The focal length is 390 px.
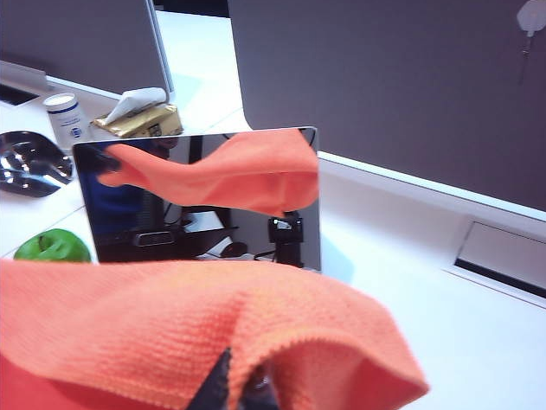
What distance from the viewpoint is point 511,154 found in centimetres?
48.2

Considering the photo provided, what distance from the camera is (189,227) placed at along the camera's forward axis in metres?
0.35

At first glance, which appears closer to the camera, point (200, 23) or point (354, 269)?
point (354, 269)

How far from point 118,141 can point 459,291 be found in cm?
38.3

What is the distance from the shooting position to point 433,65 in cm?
47.5

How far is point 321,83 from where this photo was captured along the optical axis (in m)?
0.58

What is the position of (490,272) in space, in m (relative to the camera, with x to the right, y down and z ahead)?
(0.252, 0.078, 0.456)

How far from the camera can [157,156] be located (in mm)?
314

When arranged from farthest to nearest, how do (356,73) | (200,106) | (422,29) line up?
(200,106) > (356,73) > (422,29)

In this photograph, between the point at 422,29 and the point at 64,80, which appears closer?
the point at 422,29

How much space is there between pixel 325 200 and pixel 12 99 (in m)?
0.89

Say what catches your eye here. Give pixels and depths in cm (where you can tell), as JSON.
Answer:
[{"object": "mirror", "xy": [128, 222]}, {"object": "cloth", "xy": [170, 324]}, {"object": "white jar", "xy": [66, 118], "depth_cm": 71.9}, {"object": "tissue pack", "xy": [135, 114], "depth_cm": 72.8}, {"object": "metal bowl", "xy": [23, 162], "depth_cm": 68.7}]

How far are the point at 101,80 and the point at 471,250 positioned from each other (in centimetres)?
85.5

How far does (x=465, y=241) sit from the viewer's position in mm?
497

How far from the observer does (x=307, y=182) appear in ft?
1.04

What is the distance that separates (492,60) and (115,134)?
0.58m

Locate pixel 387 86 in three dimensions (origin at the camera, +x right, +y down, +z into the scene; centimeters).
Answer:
(15.3, -15.9, 52.4)

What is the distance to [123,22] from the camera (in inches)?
30.34
